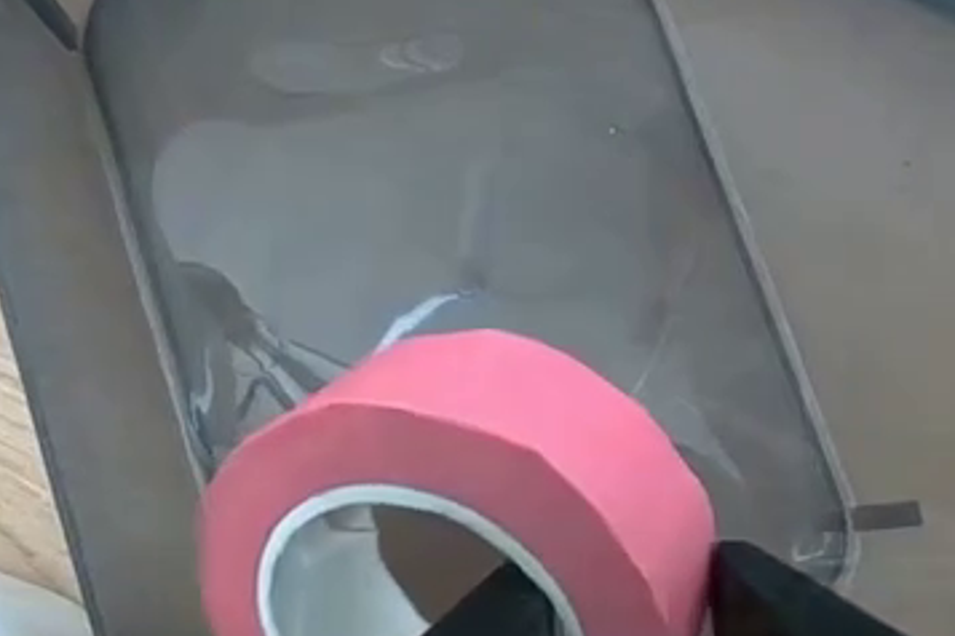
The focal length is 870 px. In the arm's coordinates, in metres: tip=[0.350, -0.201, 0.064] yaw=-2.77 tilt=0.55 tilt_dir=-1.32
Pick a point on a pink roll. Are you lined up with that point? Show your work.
Pink roll: at (474, 434)
Where the gripper would land: (627, 578)
Offset right in the picture ≈ -0.019 m
Offset up in the picture ≈ 0.014 m
Picture right, in the arm's axes = (cos(yaw), sin(yaw)) = (cos(-2.77), sin(-2.77)) = (-0.932, -0.363)
Picture up, in the arm's axes = (-sin(yaw), cos(yaw)) = (0.363, -0.932)
Move = offset right × picture right + offset up × picture up = -0.019 × (-0.932, -0.363) + 0.014 × (0.363, -0.932) = (0.023, -0.006) m
New position = tip + move = (0.350, -0.201) + (0.023, -0.006) = (0.373, -0.207) m
Distance to move = √(0.023² + (-0.006)²) = 0.024 m
Lined up (within 0.02 m)? 0.024 ≥ 0.02, so no
